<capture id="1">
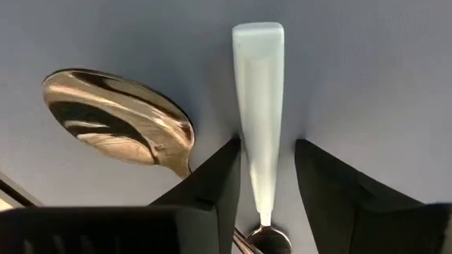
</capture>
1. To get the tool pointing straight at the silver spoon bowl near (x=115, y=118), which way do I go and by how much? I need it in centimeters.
5.6 centimeters left, 2.2 centimeters up
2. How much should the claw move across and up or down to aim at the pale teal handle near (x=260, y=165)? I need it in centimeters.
0.6 centimeters left, 0.1 centimeters down
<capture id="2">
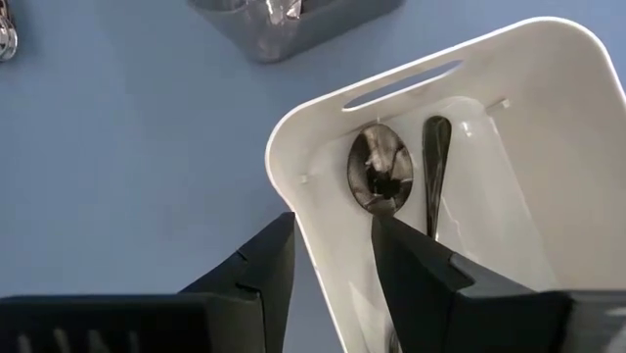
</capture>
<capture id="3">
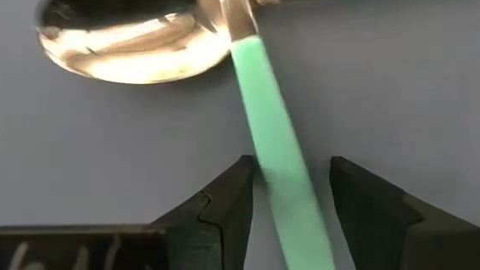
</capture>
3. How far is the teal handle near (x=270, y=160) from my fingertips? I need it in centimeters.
about 1.8 centimeters
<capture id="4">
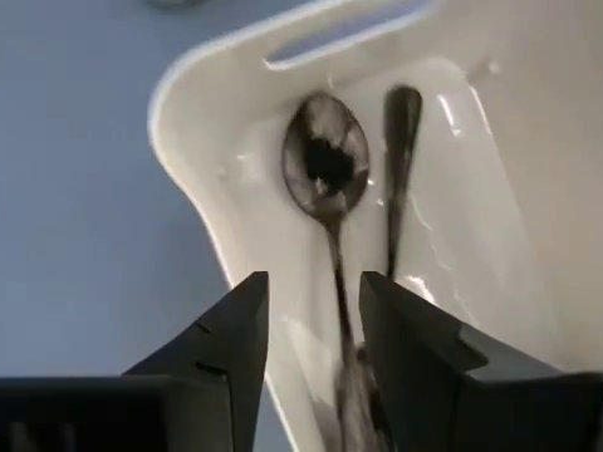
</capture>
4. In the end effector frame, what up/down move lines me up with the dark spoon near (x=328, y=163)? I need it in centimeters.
1.7 centimeters up
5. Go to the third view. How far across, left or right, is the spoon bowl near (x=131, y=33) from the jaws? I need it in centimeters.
5.4 centimeters left
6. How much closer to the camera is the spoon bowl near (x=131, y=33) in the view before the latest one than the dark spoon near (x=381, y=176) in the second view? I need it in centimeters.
10.0 centimeters
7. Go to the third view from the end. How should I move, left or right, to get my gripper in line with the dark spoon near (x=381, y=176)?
right
